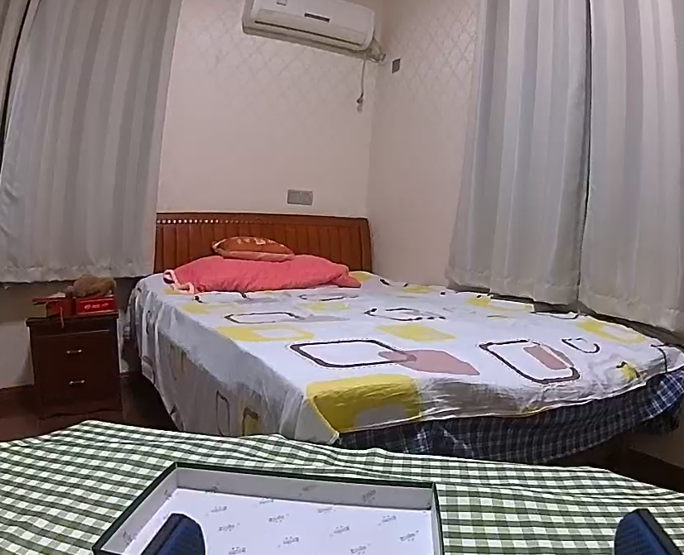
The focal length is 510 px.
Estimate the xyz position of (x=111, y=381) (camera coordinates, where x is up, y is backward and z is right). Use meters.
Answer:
(-0.454, -2.257, -1.132)

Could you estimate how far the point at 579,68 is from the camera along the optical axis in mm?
1848

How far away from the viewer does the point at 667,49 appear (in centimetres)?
146.1

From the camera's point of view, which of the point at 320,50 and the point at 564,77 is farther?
the point at 320,50

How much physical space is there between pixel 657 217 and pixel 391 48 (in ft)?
7.404

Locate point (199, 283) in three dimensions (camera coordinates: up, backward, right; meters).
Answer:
(-0.010, -2.313, -0.665)

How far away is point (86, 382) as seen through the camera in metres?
2.184

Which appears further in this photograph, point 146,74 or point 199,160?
point 199,160

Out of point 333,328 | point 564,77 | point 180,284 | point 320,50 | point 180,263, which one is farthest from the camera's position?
point 320,50

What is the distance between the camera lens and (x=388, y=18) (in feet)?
10.572

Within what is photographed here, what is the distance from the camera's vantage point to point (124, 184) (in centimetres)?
248.3

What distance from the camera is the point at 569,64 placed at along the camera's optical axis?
6.145 ft

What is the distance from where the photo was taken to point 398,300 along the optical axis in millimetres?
2096

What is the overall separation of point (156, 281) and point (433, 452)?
1.963 m

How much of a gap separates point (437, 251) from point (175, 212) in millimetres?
1475

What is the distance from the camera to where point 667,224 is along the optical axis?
150.3cm

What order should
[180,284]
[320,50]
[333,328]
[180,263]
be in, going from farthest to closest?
[320,50], [180,263], [180,284], [333,328]

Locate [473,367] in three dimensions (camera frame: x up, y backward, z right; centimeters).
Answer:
(-19.4, -107.0, 28.6)

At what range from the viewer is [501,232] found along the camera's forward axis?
2212 mm

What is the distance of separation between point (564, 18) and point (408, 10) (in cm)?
139.9

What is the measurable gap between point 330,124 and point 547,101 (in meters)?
1.545

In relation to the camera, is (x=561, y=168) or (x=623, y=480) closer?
(x=623, y=480)

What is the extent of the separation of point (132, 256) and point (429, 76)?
195.2 centimetres
